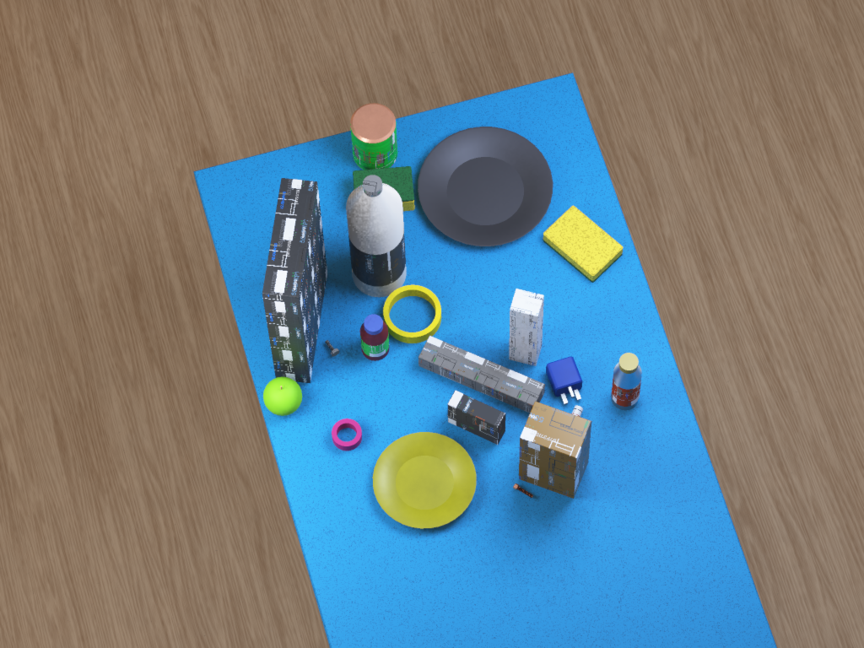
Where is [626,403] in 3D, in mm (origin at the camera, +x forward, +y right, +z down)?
(4689, 306, 126)

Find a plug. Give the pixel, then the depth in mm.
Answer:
[564, 378], 4701 mm

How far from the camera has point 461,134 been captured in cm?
490.5

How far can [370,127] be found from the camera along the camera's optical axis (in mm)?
4811

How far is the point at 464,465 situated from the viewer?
4.67m

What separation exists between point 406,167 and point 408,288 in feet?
0.70

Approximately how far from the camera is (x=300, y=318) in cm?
452.1

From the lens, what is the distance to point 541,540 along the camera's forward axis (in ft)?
15.17

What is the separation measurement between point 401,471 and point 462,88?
4.241 feet

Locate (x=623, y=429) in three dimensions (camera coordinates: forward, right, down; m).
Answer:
(4.700, 0.302, 0.166)

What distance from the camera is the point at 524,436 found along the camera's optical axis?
14.815 feet

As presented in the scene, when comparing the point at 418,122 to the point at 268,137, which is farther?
the point at 268,137

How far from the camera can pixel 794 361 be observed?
5.50 meters

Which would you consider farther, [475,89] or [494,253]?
[475,89]

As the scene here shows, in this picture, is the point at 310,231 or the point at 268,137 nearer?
the point at 310,231

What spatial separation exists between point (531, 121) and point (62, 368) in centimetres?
111.7

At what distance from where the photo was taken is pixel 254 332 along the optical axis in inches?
188.24

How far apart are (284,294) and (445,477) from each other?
42.9 centimetres

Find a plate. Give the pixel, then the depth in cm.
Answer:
(424, 480), 466.4 cm
